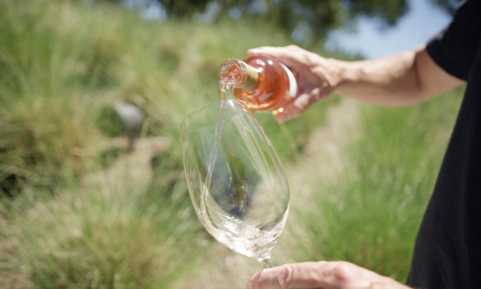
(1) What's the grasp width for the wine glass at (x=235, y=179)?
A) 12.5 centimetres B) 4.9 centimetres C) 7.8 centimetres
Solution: C
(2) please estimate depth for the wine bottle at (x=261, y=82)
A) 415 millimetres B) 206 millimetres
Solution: A
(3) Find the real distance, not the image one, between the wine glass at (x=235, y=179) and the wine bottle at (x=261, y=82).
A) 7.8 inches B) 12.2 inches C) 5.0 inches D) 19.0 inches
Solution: C
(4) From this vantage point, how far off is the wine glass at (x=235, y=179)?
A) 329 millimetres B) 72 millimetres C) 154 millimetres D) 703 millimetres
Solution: A
